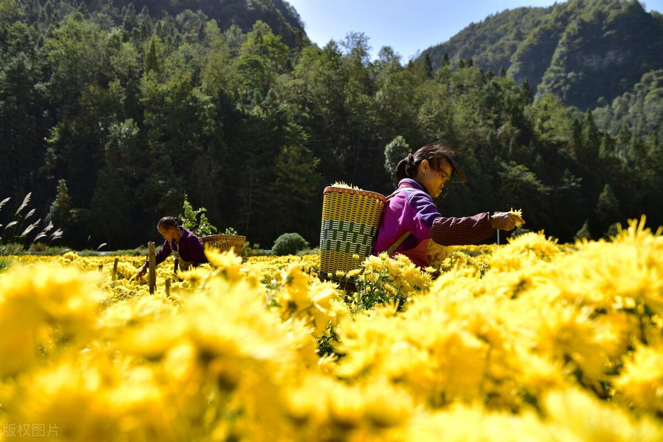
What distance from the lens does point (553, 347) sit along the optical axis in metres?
0.61

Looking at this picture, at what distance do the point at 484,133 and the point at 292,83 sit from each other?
20.9m

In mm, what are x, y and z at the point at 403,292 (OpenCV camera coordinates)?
(341, 338, 2039)

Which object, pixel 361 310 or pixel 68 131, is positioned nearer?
pixel 361 310

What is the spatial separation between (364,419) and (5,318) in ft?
1.50

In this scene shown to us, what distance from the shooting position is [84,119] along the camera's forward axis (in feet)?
108

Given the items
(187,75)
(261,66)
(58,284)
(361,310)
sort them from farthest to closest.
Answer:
1. (261,66)
2. (187,75)
3. (361,310)
4. (58,284)

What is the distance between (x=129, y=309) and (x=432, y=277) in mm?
2105

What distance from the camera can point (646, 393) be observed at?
589 mm

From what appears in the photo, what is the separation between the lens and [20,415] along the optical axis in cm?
42

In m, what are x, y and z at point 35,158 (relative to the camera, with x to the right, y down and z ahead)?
(-22.23, -4.67, 32.44)

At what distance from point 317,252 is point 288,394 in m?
13.3

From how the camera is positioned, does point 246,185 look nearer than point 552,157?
Yes

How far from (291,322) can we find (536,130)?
201ft

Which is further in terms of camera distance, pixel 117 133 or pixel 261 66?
pixel 261 66

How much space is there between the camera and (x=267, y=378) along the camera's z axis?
19.9 inches

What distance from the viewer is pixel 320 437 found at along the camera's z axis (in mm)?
458

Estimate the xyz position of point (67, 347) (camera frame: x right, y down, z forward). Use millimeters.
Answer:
(-441, 212, 720)

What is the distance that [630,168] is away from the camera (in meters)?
53.4

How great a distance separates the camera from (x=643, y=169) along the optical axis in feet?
175

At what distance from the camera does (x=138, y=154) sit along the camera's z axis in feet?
98.1

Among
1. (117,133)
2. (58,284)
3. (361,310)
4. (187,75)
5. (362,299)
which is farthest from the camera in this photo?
(187,75)

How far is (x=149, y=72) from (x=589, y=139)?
49.6 m
